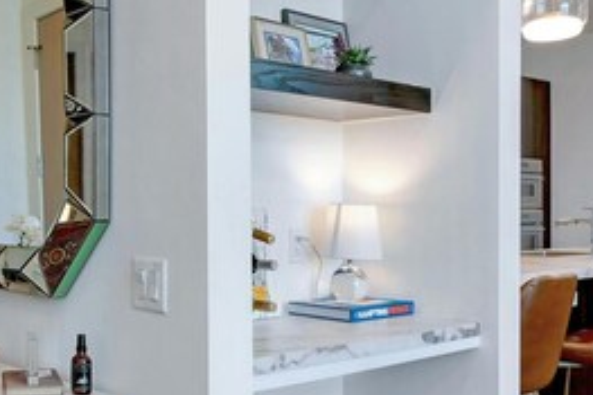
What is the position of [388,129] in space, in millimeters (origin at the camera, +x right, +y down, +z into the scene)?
(279, -213, 2695)

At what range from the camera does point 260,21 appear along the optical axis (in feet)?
7.87

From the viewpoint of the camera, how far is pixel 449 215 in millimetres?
2561

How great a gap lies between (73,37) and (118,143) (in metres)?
0.30

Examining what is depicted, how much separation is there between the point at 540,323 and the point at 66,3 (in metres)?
1.94

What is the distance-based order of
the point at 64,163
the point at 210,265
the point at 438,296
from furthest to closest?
the point at 438,296 > the point at 64,163 > the point at 210,265

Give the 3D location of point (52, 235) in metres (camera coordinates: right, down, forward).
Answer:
(-0.63, 0.10, 2.01)

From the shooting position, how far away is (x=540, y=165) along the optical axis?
8.34 m

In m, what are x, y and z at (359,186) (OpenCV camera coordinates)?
(0.19, -0.04, 2.77)

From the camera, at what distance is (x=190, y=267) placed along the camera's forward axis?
169 cm

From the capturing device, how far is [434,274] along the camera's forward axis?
260 cm

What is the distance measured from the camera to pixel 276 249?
101 inches

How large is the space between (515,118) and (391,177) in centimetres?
40

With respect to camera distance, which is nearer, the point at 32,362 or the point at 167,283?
the point at 167,283

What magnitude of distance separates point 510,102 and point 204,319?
1.27 meters

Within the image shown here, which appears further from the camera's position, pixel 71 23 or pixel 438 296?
pixel 438 296

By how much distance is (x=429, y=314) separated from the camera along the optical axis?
8.54 ft

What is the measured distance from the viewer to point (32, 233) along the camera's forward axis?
2056 mm

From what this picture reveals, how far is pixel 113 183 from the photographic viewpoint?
1903 mm

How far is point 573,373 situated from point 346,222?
2.08m

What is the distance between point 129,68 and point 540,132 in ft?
23.2

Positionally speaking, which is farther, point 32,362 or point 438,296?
point 438,296

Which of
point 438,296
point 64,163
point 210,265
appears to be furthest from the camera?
point 438,296
